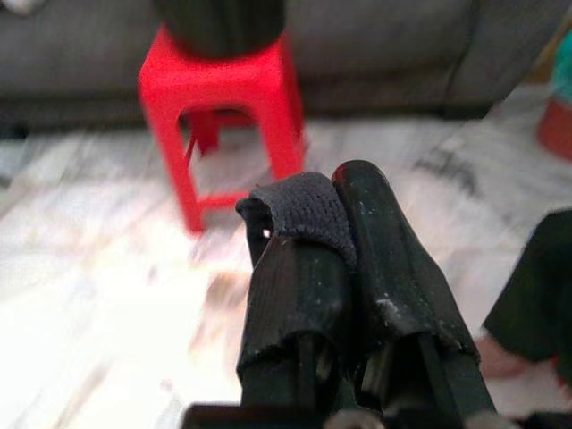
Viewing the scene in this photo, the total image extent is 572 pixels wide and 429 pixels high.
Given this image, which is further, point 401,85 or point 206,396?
point 401,85

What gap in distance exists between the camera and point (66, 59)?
0.925 metres

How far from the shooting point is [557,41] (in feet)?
3.418

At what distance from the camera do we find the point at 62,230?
100.4cm

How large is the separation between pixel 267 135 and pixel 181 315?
45.1 centimetres

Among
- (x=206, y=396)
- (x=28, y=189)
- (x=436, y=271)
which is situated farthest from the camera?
(x=28, y=189)

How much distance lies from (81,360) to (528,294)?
855mm

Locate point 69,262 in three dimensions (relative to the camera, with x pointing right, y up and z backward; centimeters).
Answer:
(-56.4, -13.8, -93.7)

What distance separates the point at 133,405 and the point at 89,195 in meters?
0.627

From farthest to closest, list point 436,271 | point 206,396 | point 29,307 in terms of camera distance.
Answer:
point 29,307 → point 206,396 → point 436,271

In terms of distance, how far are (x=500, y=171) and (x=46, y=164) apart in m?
1.394

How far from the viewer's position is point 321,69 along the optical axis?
3.049 ft

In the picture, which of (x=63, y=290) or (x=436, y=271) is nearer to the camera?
(x=436, y=271)

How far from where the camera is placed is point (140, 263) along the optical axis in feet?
3.012

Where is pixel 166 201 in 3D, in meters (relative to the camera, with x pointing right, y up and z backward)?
(-0.340, 0.022, -1.032)

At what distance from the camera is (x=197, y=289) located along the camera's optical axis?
0.861 metres

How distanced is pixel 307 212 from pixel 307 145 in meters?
1.089

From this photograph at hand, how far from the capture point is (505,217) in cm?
90.5

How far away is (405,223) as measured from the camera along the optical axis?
68 mm

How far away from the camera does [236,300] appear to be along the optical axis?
83.6cm

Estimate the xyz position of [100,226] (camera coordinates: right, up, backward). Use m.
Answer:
(-0.513, -0.048, -0.998)

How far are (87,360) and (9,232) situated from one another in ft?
1.622
